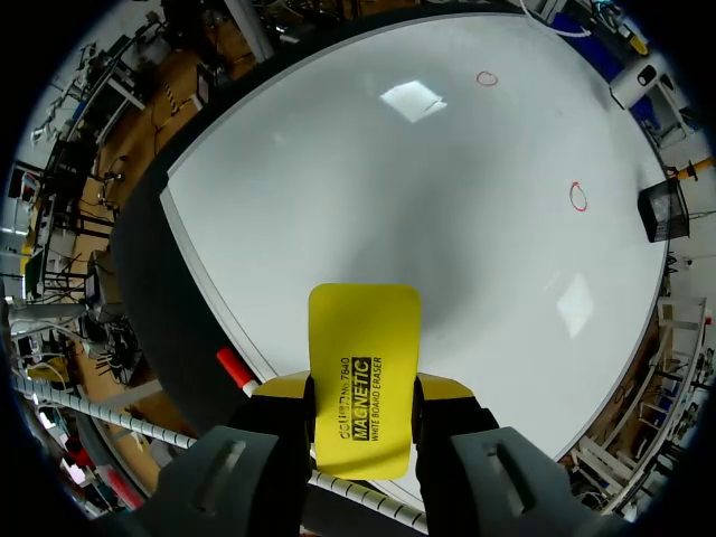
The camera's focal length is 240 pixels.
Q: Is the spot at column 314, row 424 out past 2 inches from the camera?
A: Yes
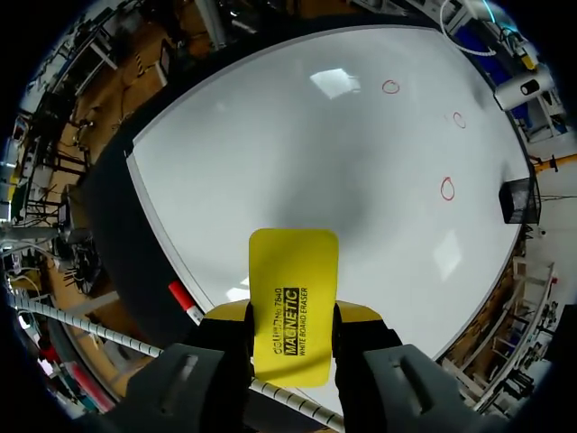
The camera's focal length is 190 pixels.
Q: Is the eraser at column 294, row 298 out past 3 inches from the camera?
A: Yes
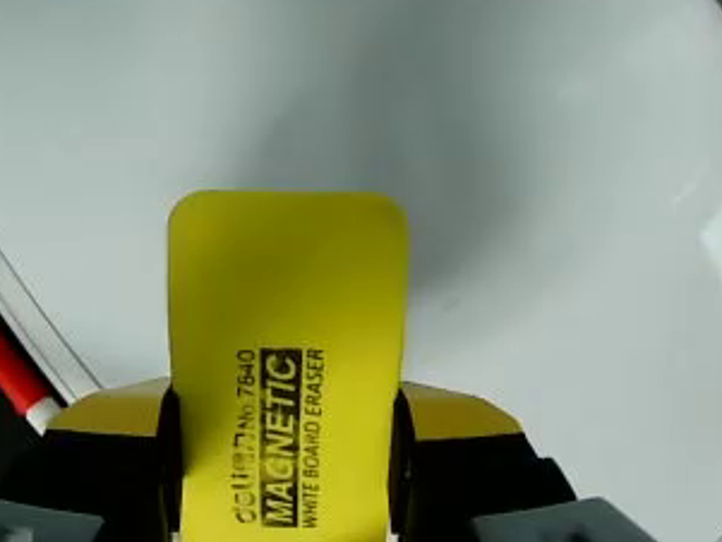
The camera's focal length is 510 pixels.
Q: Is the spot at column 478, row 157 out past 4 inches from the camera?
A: Yes
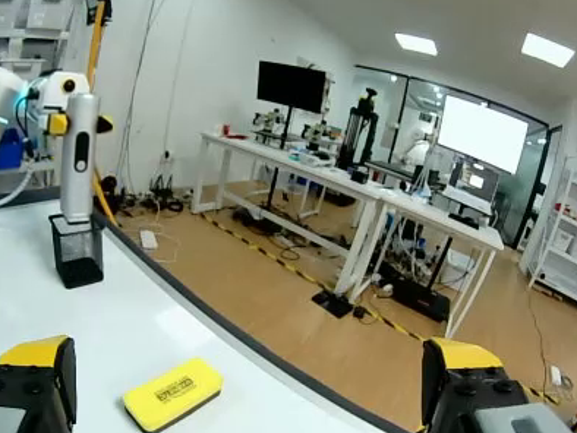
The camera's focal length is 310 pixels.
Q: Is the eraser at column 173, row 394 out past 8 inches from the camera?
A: Yes
